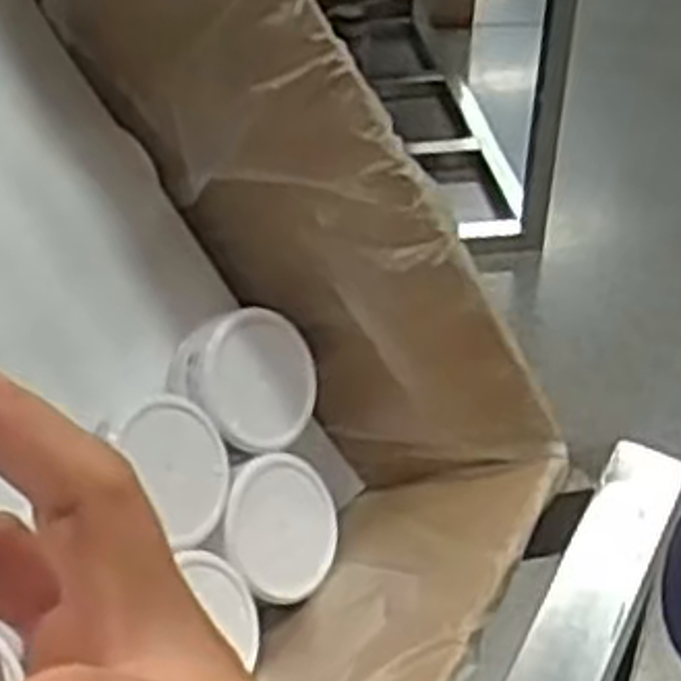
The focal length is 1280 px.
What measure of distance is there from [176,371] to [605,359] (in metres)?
0.945

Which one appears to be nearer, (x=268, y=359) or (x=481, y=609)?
(x=481, y=609)

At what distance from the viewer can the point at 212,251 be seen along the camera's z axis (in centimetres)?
70.5

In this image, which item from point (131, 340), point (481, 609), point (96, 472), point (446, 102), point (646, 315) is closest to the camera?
point (96, 472)

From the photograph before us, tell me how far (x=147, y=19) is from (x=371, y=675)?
0.329 meters

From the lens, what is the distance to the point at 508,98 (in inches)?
100.42

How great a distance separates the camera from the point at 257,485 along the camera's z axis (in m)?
0.678

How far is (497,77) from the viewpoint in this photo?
246.5 centimetres

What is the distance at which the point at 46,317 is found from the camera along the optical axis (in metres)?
0.628

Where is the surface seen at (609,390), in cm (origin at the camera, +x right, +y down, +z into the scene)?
(30.8, 5.6, 147.6)

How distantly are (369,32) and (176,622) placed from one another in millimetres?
1826

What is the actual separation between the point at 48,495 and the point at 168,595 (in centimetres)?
3.1

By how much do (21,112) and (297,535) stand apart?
0.862ft

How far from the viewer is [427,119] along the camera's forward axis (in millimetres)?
1857

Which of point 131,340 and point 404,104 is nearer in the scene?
point 131,340

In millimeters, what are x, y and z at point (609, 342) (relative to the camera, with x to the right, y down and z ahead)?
(324, 2, 1549)

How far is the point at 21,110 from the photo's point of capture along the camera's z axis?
2.140 feet

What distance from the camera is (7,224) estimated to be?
0.631 m

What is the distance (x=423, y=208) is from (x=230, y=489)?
176 mm

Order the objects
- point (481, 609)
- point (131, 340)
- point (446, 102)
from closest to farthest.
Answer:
1. point (481, 609)
2. point (131, 340)
3. point (446, 102)

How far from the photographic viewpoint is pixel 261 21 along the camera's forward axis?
600 mm

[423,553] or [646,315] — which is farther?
[646,315]

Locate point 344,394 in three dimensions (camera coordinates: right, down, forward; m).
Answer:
(0.002, 0.030, 0.723)
